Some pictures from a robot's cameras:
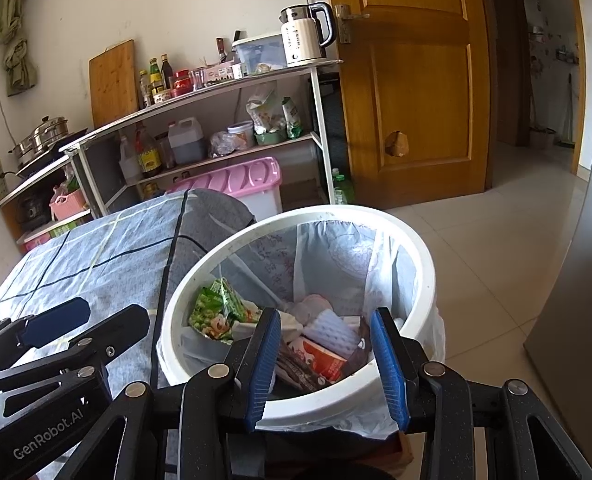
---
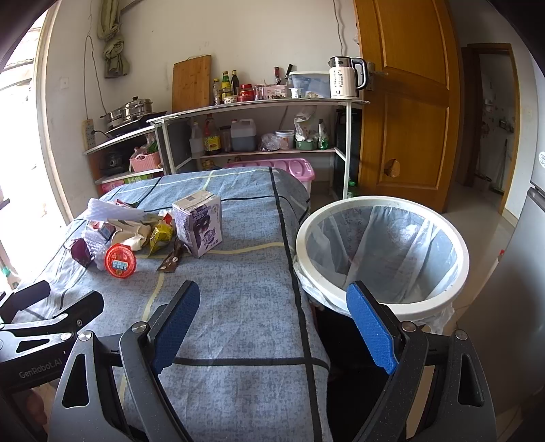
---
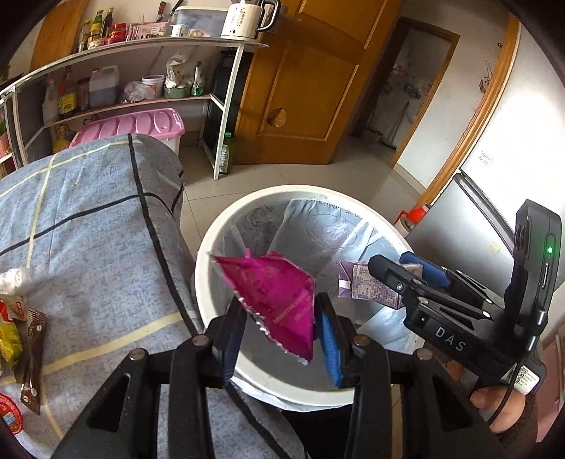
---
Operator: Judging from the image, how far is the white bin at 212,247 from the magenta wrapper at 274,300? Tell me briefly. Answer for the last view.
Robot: 112 mm
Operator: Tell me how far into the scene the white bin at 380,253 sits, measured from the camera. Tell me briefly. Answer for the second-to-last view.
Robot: Approximately 349 mm.
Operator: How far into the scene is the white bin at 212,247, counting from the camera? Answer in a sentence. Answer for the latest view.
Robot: It's about 187 mm away.
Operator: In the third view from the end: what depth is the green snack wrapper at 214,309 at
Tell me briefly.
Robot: 265 mm or so.
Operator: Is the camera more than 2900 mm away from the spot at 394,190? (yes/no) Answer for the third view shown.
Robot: no
